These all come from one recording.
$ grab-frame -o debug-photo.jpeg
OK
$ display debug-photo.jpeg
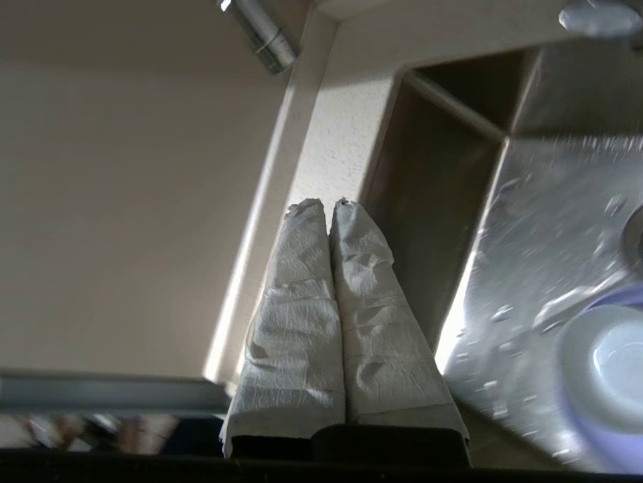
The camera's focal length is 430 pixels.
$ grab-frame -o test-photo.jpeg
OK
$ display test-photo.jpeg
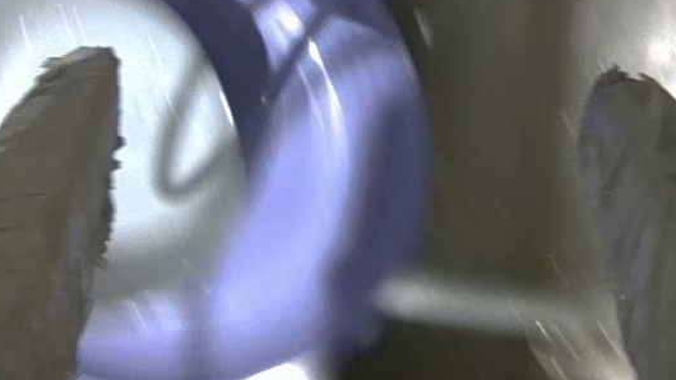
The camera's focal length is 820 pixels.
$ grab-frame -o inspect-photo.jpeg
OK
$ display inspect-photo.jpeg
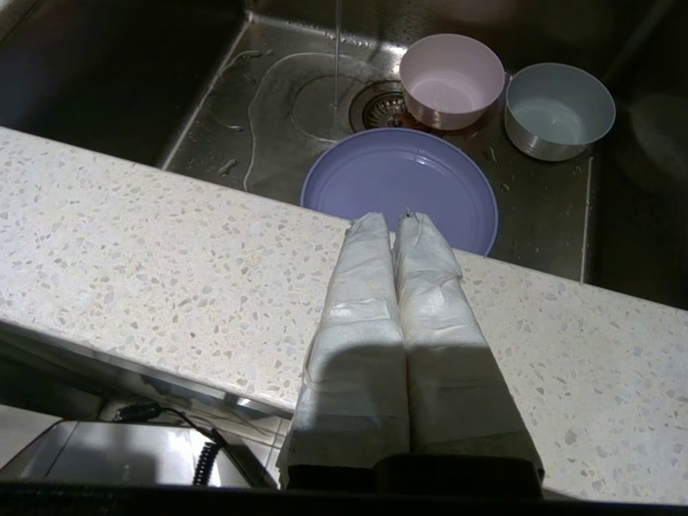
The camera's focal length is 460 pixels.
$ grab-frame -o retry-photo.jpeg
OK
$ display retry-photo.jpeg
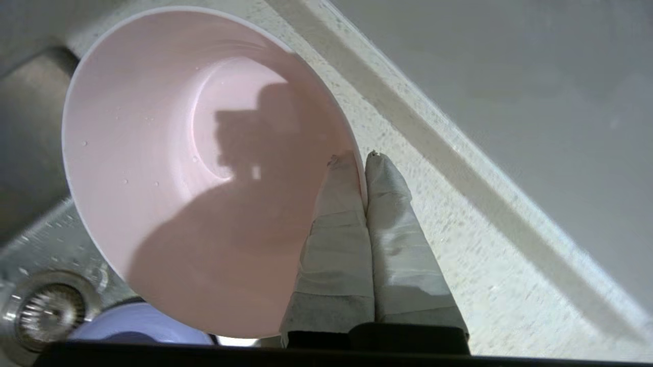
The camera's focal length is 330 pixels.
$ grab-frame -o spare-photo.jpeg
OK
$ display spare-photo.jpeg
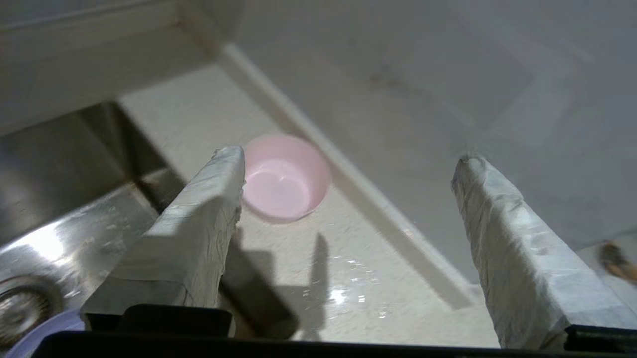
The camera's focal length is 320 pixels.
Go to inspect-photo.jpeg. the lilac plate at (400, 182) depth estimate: 50 centimeters.
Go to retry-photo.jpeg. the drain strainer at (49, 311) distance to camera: 42 centimeters.
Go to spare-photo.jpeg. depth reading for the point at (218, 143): 47 centimeters.
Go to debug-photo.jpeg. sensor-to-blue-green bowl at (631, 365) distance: 46 centimeters.
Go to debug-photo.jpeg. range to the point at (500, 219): 62 centimeters.
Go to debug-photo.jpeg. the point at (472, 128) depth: 61 centimeters.
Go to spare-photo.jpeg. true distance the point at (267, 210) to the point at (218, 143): 13 centimeters.
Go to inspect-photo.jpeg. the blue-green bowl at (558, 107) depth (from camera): 55 centimeters.
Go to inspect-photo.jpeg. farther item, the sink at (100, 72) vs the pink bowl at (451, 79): The pink bowl.
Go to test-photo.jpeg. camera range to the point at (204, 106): 30 centimeters.
